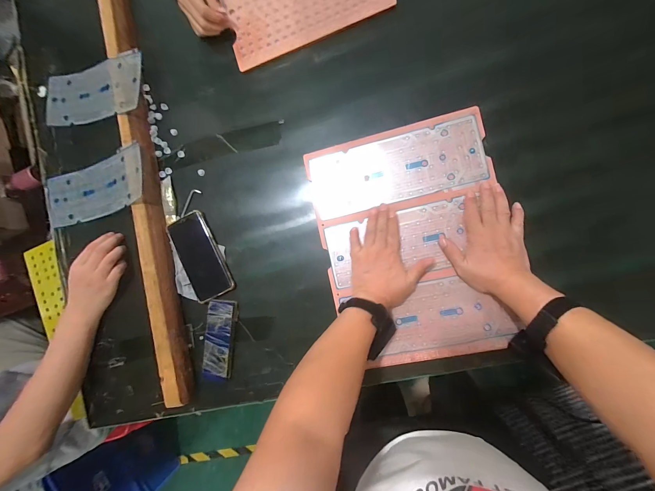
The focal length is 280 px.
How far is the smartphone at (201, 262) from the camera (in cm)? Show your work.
Edges: (184, 215), (217, 297)
True span parallel to the image plane ~ 16.4 cm
Span in pixels = sqrt((217 - 184)**2 + (297 - 215)**2) = 88 px
Depth = focal length * true span / span in pixels = 280 * 16.4 / 88 = 52.2 cm
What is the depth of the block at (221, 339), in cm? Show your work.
Edges: (223, 300), (214, 378)
True span parallel to the image plane ~ 14.5 cm
Span in pixels = sqrt((223 - 214)**2 + (378 - 300)**2) = 79 px
Depth = focal length * true span / span in pixels = 280 * 14.5 / 79 = 51.4 cm
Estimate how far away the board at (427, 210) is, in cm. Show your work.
Edges: (389, 130), (438, 359)
True span parallel to the image plane ~ 38.7 cm
Span in pixels = sqrt((438 - 389)**2 + (359 - 130)**2) = 234 px
Depth = focal length * true span / span in pixels = 280 * 38.7 / 234 = 46.3 cm
